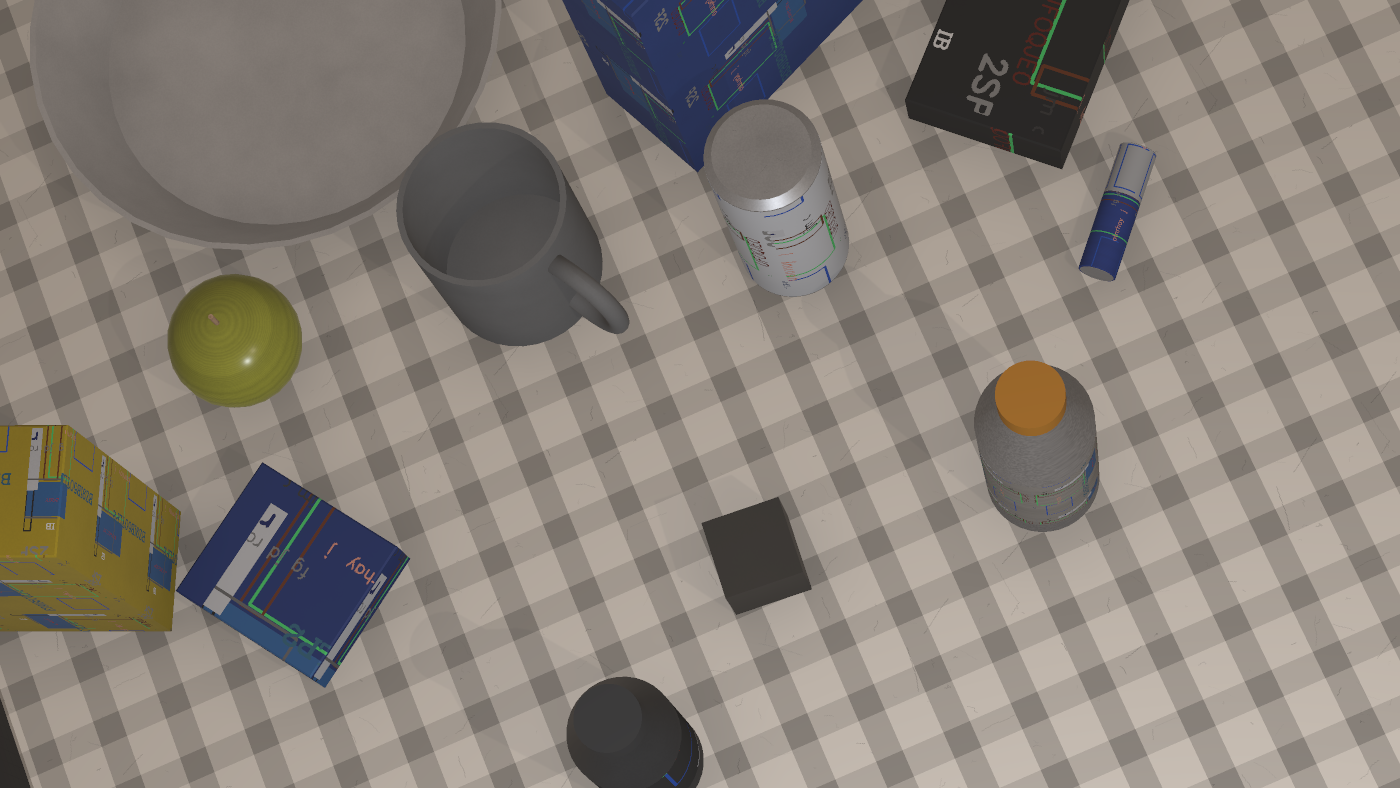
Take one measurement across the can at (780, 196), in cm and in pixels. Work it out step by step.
True span ≈ 5.2 cm
Opposite edges: (723, 214), (832, 181)
Apparent span = √((832 - 723)² + (214 - 181)²) = 114 px
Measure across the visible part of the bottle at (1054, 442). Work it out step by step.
True span ≈ 5.2 cm
Opposite edges: (980, 457), (1096, 434)
Apparent span = √((1096 - 980)² + (457 - 434)²) = 118 px
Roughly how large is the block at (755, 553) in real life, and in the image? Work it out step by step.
True span ≈ 4.6 cm
Opposite edges: (741, 510), (771, 602)
Apparent span = √((771 - 741)² + (602 - 510)²) = 97 px
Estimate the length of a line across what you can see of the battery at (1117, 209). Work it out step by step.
True span ≈ 6.8 cm
Opposite edges: (1095, 278), (1139, 144)
Apparent span = √((1139 - 1095)² + (278 - 144)²) = 141 px
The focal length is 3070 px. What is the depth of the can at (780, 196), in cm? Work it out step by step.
Depth = focal length · true span / apparent span = 3070 · 5.2 / 114 = 140.0 cm
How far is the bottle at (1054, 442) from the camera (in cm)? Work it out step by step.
Depth = focal length · true span / apparent span = 3070 · 5.2 / 118 = 135.3 cm
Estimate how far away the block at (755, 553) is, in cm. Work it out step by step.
Depth = focal length · true span / apparent span = 3070 · 4.6 / 97 = 145.6 cm
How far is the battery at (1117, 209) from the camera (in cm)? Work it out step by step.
Depth = focal length · true span / apparent span = 3070 · 6.8 / 141 = 148.1 cm
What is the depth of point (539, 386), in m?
1.49
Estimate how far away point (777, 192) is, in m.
1.36
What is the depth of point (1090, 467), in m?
1.38
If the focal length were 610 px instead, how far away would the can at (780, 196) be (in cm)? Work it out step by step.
Depth = focal length · true span / apparent span = 610 · 5.2 / 114 = 27.8 cm
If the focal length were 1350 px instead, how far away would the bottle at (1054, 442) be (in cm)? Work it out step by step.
Depth = focal length · true span / apparent span = 1350 · 5.2 / 118 = 59.5 cm
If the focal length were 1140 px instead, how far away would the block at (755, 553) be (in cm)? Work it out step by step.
Depth = focal length · true span / apparent span = 1140 · 4.6 / 97 = 54.1 cm
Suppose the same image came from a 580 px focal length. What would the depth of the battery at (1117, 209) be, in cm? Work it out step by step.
Depth = focal length · true span / apparent span = 580 · 6.8 / 141 = 28.0 cm
